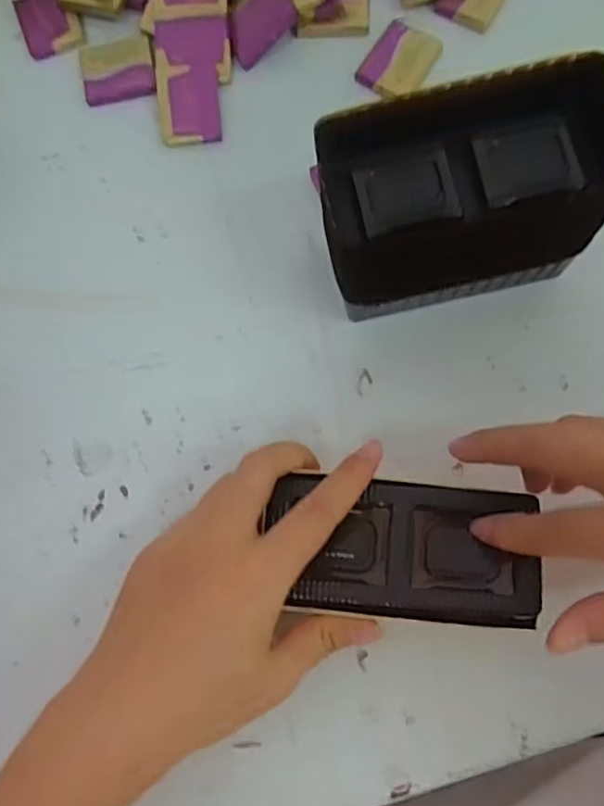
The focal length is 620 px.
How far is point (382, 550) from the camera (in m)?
0.245
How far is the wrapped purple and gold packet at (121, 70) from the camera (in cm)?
33.1
